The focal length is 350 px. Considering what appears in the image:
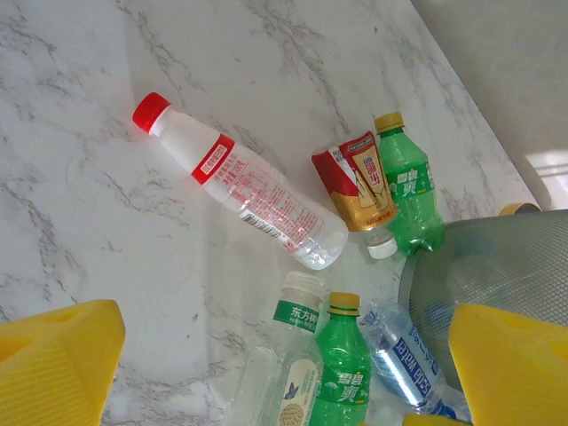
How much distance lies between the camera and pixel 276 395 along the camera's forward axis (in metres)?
0.282

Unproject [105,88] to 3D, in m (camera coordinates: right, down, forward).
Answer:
(-0.142, -0.098, 0.275)

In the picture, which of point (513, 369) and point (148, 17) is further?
point (148, 17)

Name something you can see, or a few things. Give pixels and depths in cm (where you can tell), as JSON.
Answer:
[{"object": "red-and-gold labelled bottle", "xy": [359, 183], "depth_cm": 33.5}, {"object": "red-capped clear bottle", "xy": [239, 192]}]

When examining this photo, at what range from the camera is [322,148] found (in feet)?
1.194

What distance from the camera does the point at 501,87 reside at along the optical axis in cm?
52.3

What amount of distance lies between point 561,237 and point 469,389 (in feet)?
1.009

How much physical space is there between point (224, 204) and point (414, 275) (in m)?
0.260

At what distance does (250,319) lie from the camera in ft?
1.066

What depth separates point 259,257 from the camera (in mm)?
334

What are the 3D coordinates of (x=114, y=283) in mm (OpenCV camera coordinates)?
(-132, 56, 269)

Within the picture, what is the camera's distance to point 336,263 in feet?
1.255

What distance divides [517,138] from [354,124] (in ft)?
1.155

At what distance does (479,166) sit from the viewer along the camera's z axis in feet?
1.752

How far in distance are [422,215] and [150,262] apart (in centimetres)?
28.2

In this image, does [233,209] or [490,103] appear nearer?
[233,209]

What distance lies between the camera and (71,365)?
7.5 centimetres

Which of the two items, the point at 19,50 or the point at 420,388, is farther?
the point at 420,388
